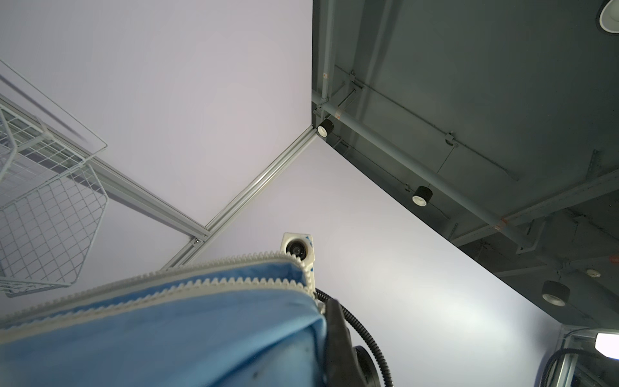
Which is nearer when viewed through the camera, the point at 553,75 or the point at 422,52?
the point at 553,75

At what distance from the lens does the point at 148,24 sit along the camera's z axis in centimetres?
29.8

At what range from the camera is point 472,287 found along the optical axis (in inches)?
28.38

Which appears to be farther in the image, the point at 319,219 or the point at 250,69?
the point at 319,219

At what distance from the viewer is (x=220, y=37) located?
1.275 ft

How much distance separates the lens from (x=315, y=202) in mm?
792

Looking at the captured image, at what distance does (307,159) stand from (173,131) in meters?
0.492

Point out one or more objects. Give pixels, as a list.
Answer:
- white zipper (201, 284)

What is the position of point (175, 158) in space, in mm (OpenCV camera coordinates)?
(-294, -65, 463)

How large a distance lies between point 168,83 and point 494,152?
116.67 inches

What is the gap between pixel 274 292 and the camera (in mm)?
79

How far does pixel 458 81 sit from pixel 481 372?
231.8cm

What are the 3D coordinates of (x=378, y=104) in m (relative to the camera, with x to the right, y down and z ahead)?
(0.892, -1.093, 2.972)

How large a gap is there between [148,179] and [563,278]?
10.449 ft

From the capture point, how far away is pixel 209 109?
45.9 cm

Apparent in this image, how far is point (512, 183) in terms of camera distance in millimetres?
2409

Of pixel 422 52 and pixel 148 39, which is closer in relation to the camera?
pixel 148 39

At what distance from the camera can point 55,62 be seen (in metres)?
0.252
